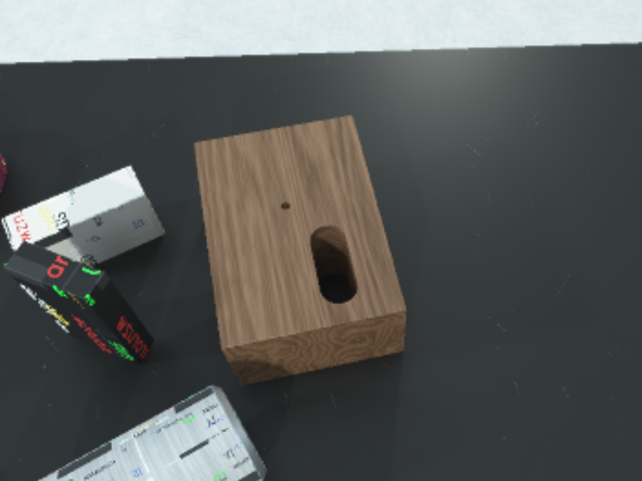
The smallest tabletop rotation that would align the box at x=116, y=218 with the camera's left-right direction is 27°.
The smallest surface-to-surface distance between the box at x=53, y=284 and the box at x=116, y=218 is 3.6 cm.
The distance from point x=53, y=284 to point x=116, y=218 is 10.4 cm.
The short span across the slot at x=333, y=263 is 2.4 cm.
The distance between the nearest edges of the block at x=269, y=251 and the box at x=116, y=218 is 4.0 cm.
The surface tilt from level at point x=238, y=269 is 0°.
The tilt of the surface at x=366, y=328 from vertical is 1°.
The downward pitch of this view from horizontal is 58°.
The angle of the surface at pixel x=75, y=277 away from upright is 90°.
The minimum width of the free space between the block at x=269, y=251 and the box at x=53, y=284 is 5.5 cm.
